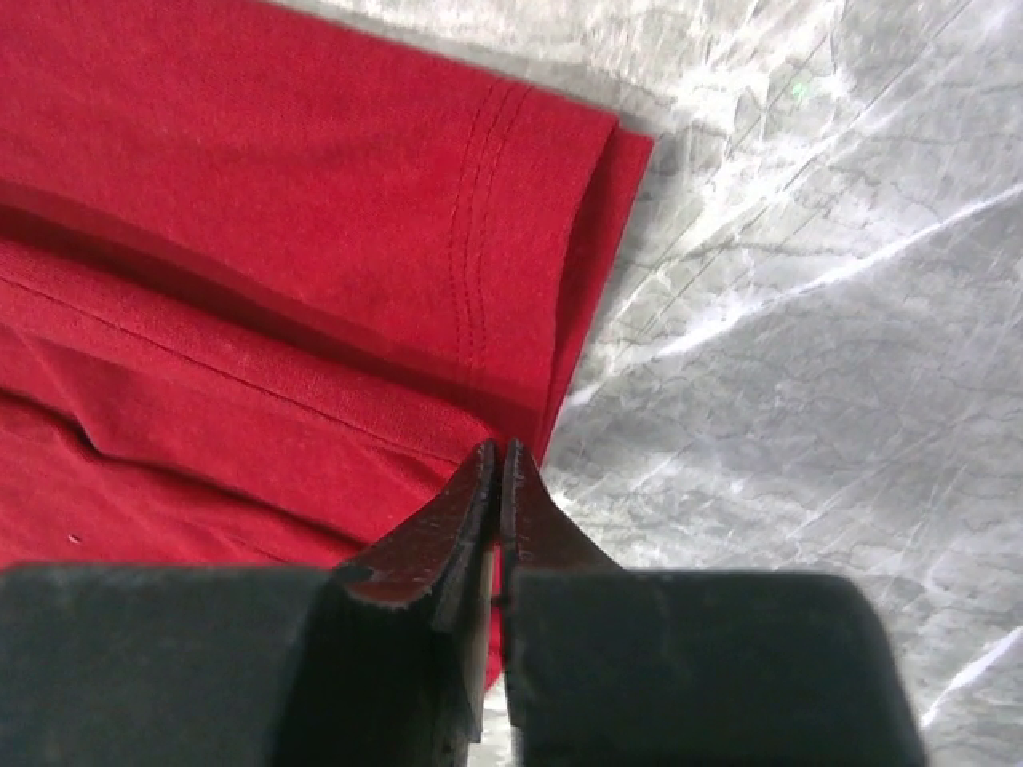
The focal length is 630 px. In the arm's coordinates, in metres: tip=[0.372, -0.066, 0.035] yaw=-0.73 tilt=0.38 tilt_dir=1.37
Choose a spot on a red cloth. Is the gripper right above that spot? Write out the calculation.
Red cloth: pixel (307, 248)
Where the gripper would land: (517, 418)
Error right in the image ≈ -0.052 m
Error up in the image ≈ 0.042 m
Image right, in the arm's axes = (cos(yaw), sin(yaw)) = (cos(-0.73), sin(-0.73)) = (0.745, -0.667)
Image up, in the arm's axes = (-sin(yaw), cos(yaw)) = (0.667, 0.745)
Move = error right · image right + error up · image up = -0.052 · (0.745, -0.667) + 0.042 · (0.667, 0.745) = (-0.011, 0.066) m
New position = tip + move = (0.372, -0.066) + (-0.011, 0.066) = (0.361, 0.000) m
Distance to move = √((-0.011)² + 0.066²) = 0.067 m
Lined up (within 0.02 m)? 0.067 ≥ 0.02, so no
